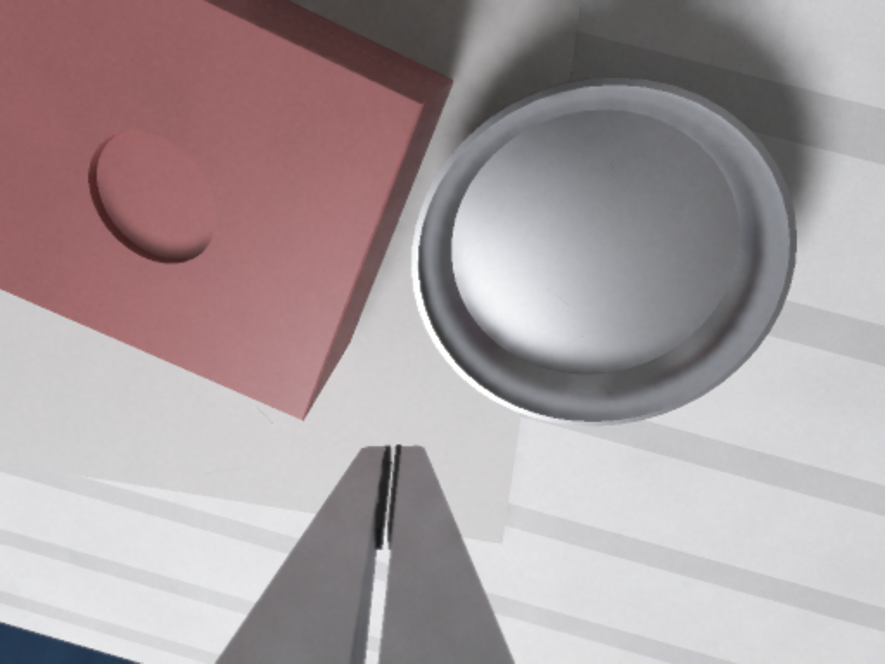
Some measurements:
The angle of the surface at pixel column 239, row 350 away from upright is 90°.
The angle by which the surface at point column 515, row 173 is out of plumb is 90°.
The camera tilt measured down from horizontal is 60°.
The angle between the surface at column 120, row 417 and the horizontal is 0°.
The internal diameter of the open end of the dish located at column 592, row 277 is 10 centimetres.
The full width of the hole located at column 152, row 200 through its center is 3 centimetres.
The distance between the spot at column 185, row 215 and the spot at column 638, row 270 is 12 centimetres.
